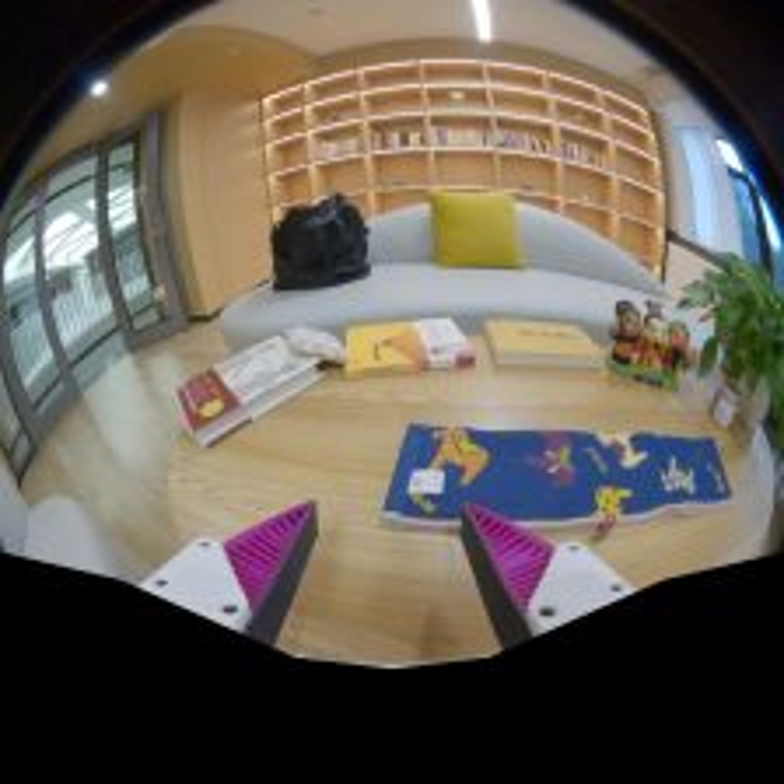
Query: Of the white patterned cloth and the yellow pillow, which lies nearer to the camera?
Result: The white patterned cloth
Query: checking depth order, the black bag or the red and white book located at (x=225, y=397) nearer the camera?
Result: The red and white book
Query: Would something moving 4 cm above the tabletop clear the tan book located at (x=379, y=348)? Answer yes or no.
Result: Yes
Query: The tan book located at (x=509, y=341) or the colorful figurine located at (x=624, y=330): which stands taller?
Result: The colorful figurine
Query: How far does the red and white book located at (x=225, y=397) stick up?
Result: 3.9 cm
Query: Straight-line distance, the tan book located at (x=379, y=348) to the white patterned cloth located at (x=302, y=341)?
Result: 12.5 cm
